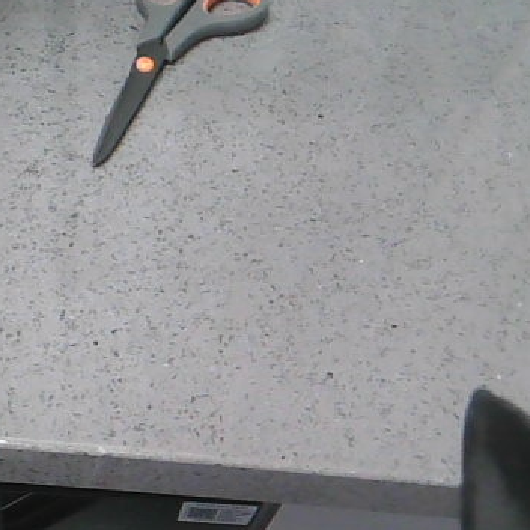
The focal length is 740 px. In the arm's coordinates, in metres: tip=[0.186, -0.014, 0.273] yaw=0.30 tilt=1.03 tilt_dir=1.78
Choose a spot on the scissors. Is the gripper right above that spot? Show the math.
Scissors: pixel (179, 23)
Going straight down, the gripper lands: below the image
Gap right in the image ~ -0.008 m
Gap up in the image ~ 0.348 m
Image right, in the arm's axes = (cos(yaw), sin(yaw)) = (cos(0.30), sin(0.30)) = (0.955, 0.296)
Image up, in the arm's axes = (-sin(yaw), cos(yaw)) = (-0.296, 0.955)
Move = gap right * image right + gap up * image up = -0.008 * (0.955, 0.296) + 0.348 * (-0.296, 0.955) = (-0.111, 0.330) m
New position = tip + move = (0.186, -0.014) + (-0.111, 0.330) = (0.075, 0.316) m
Length of the move = sqrt((-0.111)**2 + 0.330**2) = 0.348 m
Lined up (within 0.02 m)? 0.348 >= 0.02, so no
